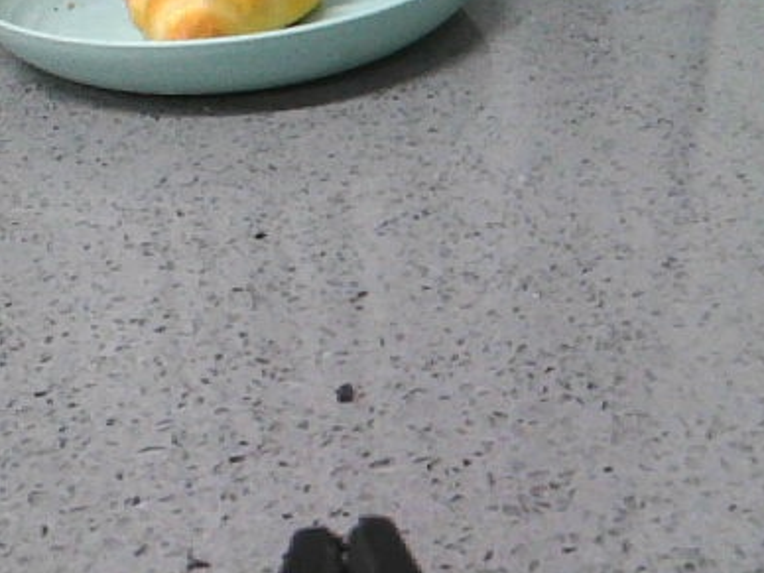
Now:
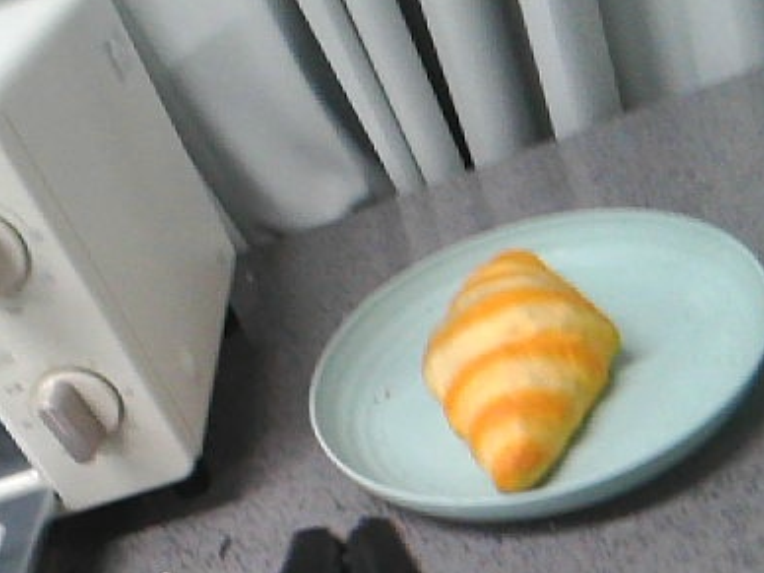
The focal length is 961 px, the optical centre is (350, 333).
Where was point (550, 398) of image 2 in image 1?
out of view
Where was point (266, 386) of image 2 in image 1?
out of view
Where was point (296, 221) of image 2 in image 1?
out of view
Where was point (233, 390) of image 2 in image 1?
out of view
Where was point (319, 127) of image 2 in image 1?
out of view
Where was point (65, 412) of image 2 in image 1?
out of view
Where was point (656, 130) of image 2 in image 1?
out of view
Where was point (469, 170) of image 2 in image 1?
out of view
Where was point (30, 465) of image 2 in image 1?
out of view
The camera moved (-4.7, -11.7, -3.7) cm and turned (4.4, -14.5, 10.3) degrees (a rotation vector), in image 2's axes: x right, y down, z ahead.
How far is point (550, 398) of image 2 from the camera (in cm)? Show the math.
In image 1: out of view, so can't triangulate
Depth by eye ≈ 37.2 cm
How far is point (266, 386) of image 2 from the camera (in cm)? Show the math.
In image 1: out of view, so can't triangulate
Depth by eye ≈ 51.5 cm
